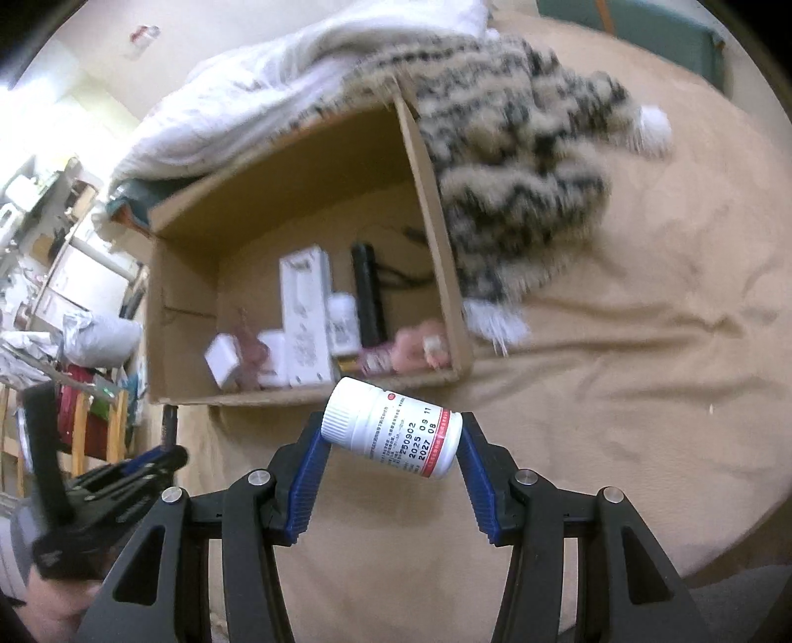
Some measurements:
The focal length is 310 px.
Determine the physical width of the smooth white plastic bottle seen at <396, 435>. Report lengths in millimeters. 25 mm.
Length of the smooth white plastic bottle seen at <396, 435> (longest side), in millimeters? 48 mm.
What's the distance from my viewpoint to the smooth white plastic bottle seen at <396, 435>, in millimeters? 100 mm.
